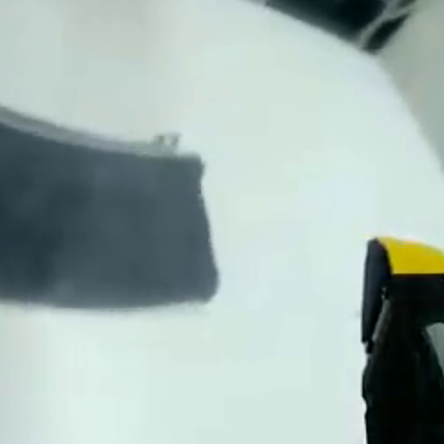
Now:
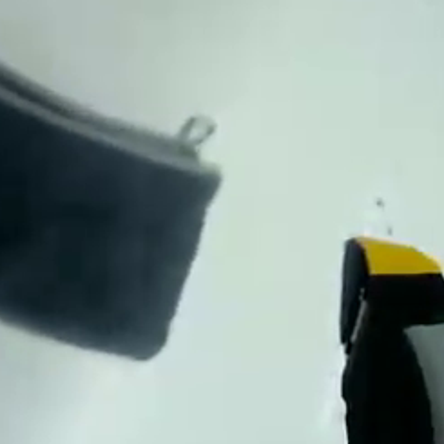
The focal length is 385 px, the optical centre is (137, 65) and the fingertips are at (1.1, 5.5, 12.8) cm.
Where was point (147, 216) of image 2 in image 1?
[159, 199]
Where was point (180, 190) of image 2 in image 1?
[179, 174]
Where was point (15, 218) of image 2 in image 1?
[46, 220]
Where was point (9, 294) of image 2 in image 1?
[62, 282]
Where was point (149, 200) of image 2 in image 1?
[160, 184]
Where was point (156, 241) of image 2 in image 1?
[176, 212]
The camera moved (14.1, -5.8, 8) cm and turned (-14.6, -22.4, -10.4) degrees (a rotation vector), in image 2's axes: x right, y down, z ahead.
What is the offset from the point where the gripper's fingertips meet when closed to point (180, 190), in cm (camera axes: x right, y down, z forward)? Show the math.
In image 1: (179, 174)
Lens distortion: small
Corrected for the turn = (179, 174) rotated by (14.6, 22.4, 10.4) degrees = (327, 100)
Shift in x = 327 - 180 = 147 px
Pixels from centre = 327 - 137 = 190 px
Depth = (focal length * move right - pixels from centre * move ahead) / shift = (385 * 14.1 - 190 * 8) / 147 = (5428.5 - 1520) / 147 = 3908.5 / 147 = 26.6 cm
Right of the camera: about 3.1 cm
Down from the camera: about 9.0 cm
From the fingertips = (right, down, depth) - fingertips = (3.1, 9.0, 26.6) - (1.1, 5.5, 12.8) = (2.0, 3.5, 13.8) cm
Between the fingers? no
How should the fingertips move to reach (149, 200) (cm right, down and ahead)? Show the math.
In image 1: (160, 184)
Lens distortion: small
Corrected for the turn = (160, 184) rotated by (14.6, 22.4, 10.4) degrees = (303, 104)
Shift in x = 303 - 149 = 154 px
Pixels from centre = 303 - 137 = 166 px
Depth = (focal length * move right - pixels from centre * move ahead) / shift = (385 * 14.1 - 166 * 8) / 154 = (5428.5 - 1328) / 154 = 4100.5 / 154 = 26.6 cm
Right of the camera: about 0.9 cm
Down from the camera: about 9.7 cm
From the fingertips = (right, down, depth) - fingertips = (0.9, 9.7, 26.6) - (1.1, 5.5, 12.8) = (-0.2, 4.2, 13.8) cm
Between the fingers? no
